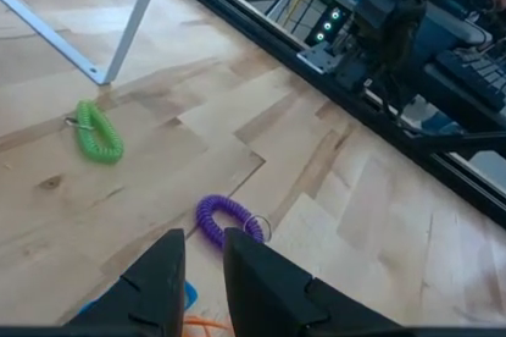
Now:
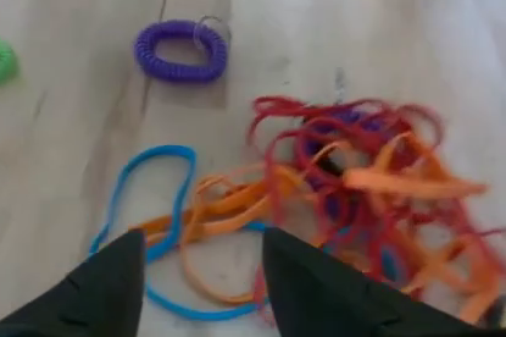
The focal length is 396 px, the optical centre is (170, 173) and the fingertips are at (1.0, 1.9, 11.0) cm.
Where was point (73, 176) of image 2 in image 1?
[105, 250]
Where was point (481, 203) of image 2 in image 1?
out of view
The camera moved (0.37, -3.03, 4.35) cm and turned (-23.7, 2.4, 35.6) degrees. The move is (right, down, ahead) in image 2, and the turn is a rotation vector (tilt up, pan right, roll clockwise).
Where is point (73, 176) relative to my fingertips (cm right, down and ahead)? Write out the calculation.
Same point in image 1: (105, 250)
Lens distortion: small
With the camera's turn undone = (105, 250) rotated by (23.7, -2.4, -35.6) degrees = (97, 123)
Parallax in y = 123 - 176 = -53 px
Pixels from centre = 123 - 173 = -50 px
Depth = (focal length · move down - pixels from centre · move ahead) / parallax = (396 · (-3.03) - (-50) · 4.35) / (-53) = (-1199.88 - (-217.5)) / (-53) = -982.38 / (-53) = 18.5 cm
Right of the camera = (x - centre x) · depth / focal length = (73 - 170) · 18.5 / 396 = -4.5 cm
Down from the camera = (y - centre y) · depth / focal length = (176 - 173) · 18.5 / 396 = 0.1 cm
Offset = (right, down, depth) - fingertips = (-4.5, 0.1, 18.5) - (1.0, 1.9, 11.0) = (-5.5, -1.8, 7.5) cm
Between the fingers? no
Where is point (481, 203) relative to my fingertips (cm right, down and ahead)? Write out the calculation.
Same point in image 1: out of view, so can't triangulate
Depth ≈ 19.4 cm
Right of the camera ≈ 15.4 cm
Down from the camera ≈ 1.5 cm
Offset = (right, down, depth) - fingertips = (15.4, 1.5, 19.4) - (1.0, 1.9, 11.0) = (14.4, -0.4, 8.4) cm
Between the fingers? no
